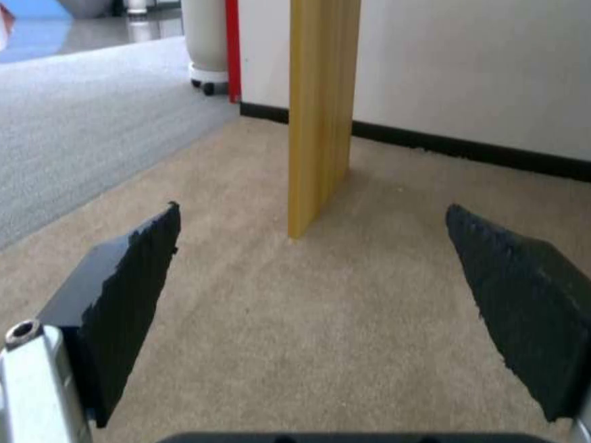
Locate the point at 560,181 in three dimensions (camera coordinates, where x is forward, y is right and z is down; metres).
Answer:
(0.974, 0.785, -0.089)

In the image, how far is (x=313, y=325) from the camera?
1.806 feet

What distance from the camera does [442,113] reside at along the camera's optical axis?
3.563ft

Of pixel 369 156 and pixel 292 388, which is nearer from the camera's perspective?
pixel 292 388

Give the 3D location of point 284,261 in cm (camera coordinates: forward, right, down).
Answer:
(67.9, -2.5, 6.1)

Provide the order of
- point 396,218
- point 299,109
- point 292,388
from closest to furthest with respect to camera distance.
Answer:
point 292,388, point 299,109, point 396,218

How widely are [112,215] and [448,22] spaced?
105.2 centimetres

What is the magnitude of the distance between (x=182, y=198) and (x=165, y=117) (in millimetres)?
665

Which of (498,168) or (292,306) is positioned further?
(498,168)

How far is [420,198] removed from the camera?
2.913 ft

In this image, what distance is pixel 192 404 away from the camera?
440mm

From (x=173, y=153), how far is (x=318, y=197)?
0.570 metres

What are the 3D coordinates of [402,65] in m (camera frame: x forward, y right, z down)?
(1.099, 0.357, -0.393)

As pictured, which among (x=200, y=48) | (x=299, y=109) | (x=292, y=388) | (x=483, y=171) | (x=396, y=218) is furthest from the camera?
(x=200, y=48)

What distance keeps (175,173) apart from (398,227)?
0.656 m

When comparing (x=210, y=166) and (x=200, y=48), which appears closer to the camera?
(x=210, y=166)

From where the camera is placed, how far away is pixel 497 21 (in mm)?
953

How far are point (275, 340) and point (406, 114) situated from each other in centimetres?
85.2

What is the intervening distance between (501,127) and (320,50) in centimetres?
68.9

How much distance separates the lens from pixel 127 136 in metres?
1.229

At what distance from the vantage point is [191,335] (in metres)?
0.528

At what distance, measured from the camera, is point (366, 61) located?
1.146 meters

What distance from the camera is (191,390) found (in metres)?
0.457
